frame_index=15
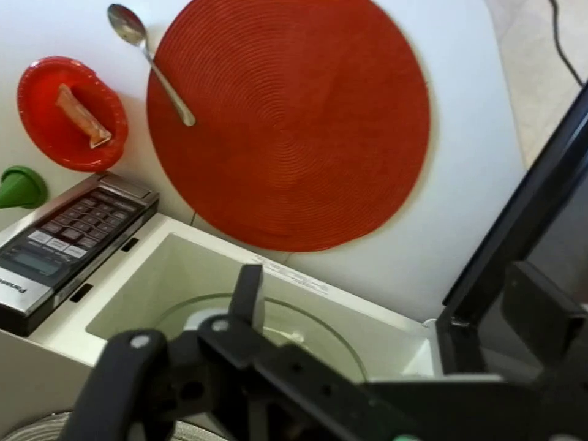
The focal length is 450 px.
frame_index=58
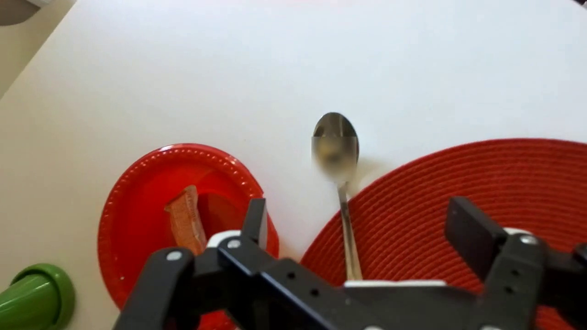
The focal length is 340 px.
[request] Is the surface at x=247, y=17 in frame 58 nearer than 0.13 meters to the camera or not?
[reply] No.
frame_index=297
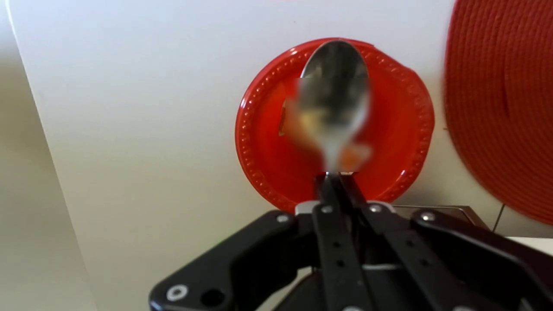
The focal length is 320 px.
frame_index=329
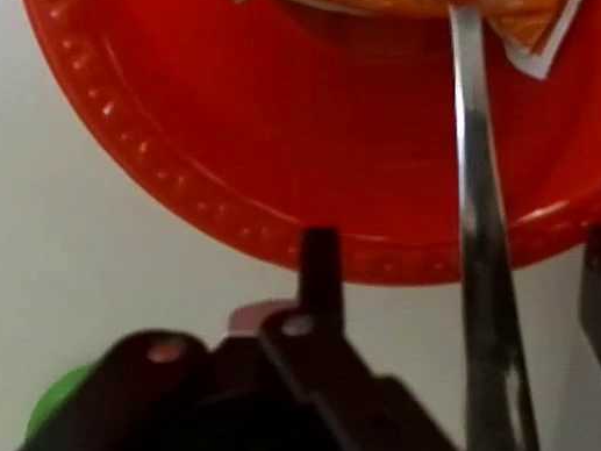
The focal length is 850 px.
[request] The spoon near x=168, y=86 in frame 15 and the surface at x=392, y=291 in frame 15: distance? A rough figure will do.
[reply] 0.43 meters.
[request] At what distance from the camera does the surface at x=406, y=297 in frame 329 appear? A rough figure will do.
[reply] 0.25 meters.
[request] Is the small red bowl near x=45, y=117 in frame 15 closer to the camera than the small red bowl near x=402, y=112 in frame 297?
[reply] No.
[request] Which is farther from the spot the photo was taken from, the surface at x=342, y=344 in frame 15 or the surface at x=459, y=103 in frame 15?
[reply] The surface at x=342, y=344 in frame 15.
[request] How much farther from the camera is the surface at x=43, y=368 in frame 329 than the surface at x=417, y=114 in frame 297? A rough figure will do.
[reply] 0.04 meters.
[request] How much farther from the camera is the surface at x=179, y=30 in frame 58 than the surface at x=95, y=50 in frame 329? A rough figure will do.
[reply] 0.15 meters.
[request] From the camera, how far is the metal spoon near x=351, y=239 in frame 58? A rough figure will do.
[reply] 0.26 meters.
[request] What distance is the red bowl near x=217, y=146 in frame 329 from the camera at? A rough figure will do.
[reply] 0.18 meters.
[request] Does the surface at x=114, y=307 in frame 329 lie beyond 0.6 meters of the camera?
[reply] No.
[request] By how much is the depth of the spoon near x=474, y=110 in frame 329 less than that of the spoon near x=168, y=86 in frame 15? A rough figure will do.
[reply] 0.41 meters.
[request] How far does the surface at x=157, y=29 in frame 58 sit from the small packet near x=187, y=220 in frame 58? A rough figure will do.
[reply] 0.19 meters.
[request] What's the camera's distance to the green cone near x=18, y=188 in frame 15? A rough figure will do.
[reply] 0.67 meters.
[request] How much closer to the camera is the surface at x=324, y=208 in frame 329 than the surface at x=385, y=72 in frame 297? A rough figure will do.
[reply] 0.04 meters.
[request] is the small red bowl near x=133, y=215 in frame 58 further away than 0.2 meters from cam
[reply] Yes.
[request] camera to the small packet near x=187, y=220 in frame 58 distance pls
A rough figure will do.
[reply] 0.29 meters.
